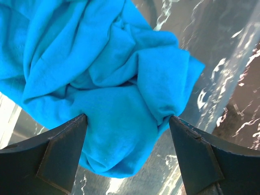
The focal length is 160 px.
<question>Determine whether the bunched blue t-shirt at pixel column 101, row 61 is within 3 cm of the end-effector fingertips.</question>
<answer>Nope.</answer>
